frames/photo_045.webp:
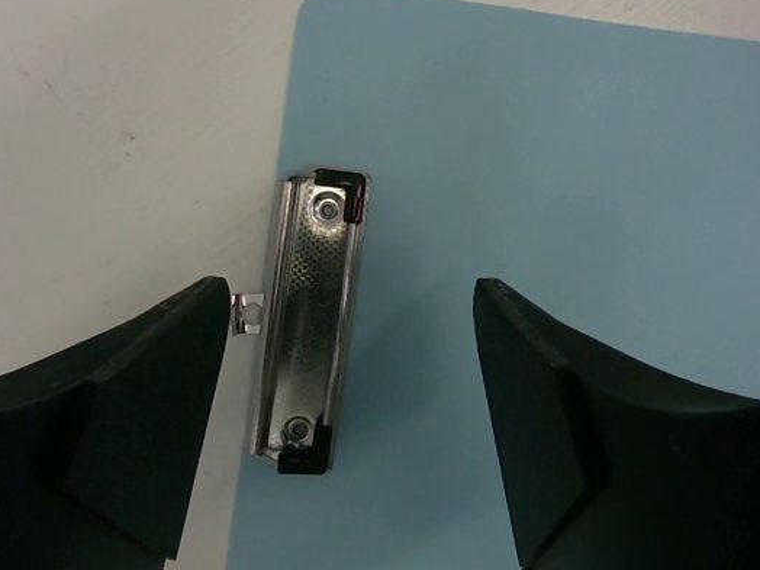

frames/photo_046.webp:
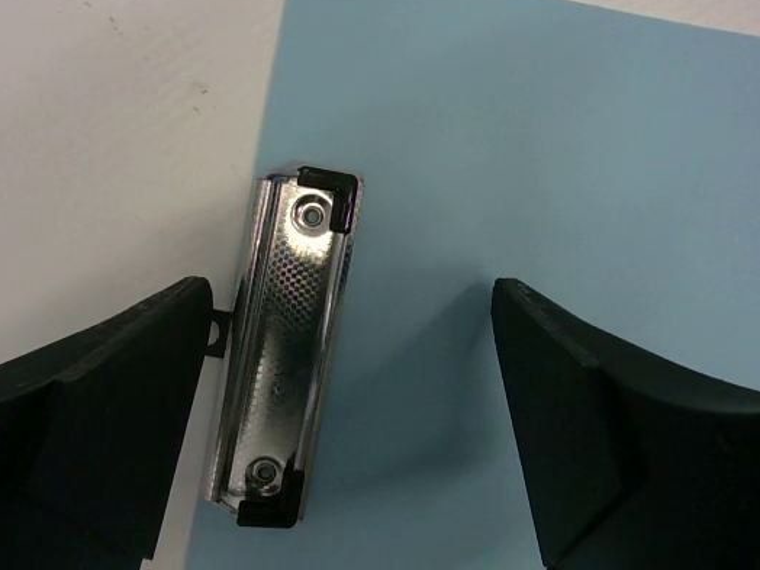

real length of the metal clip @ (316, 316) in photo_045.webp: 9.5 cm.
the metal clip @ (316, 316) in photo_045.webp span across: 2.9 cm.
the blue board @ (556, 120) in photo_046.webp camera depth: 15.5 cm.
